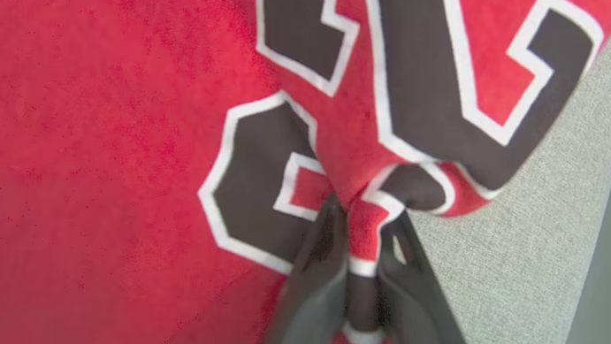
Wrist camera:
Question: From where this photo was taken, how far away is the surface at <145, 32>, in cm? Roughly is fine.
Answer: About 11 centimeters.

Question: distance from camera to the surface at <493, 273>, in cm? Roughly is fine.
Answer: Depth: 24 centimeters.

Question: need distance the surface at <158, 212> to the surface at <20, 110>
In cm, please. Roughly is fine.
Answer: I get 5 centimeters.

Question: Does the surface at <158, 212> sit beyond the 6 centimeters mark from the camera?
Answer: Yes.

